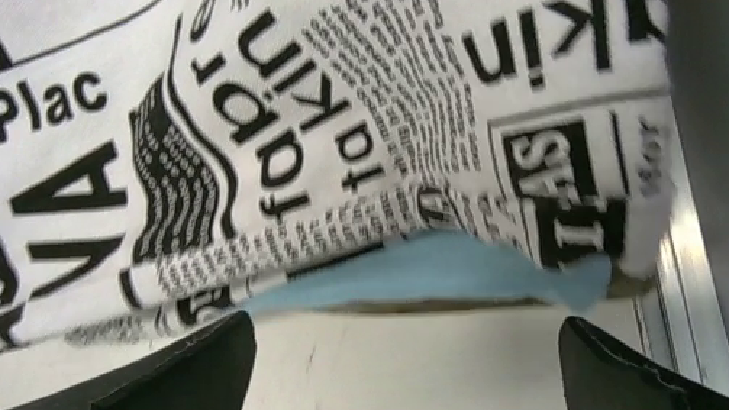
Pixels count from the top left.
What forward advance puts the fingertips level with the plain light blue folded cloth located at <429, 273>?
Looks like 1.2in.
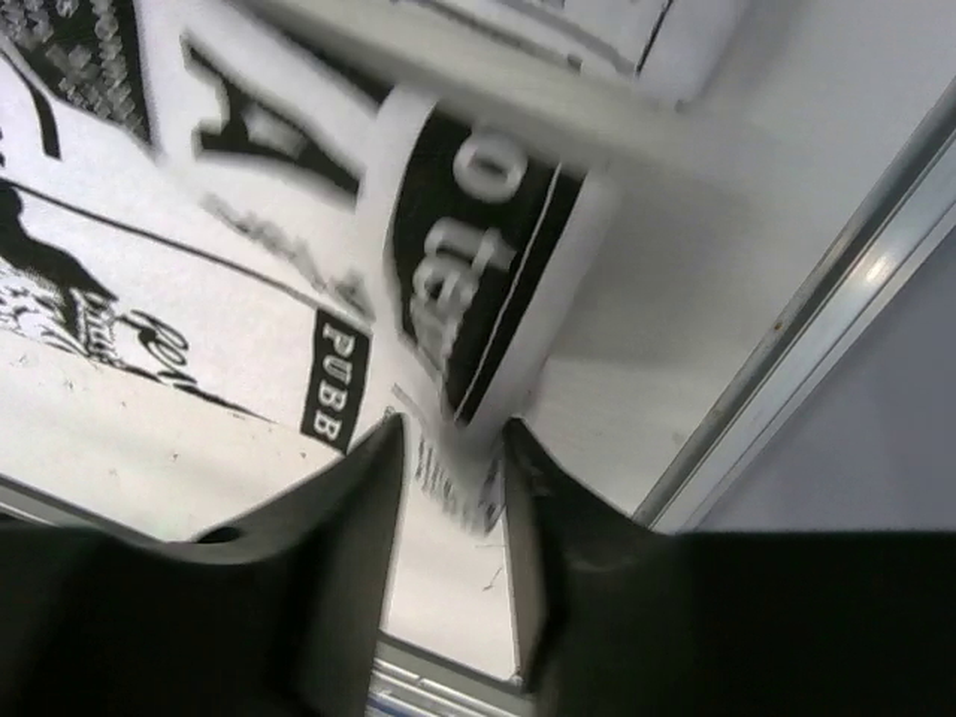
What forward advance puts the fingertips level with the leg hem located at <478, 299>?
Looks like 1.0in.
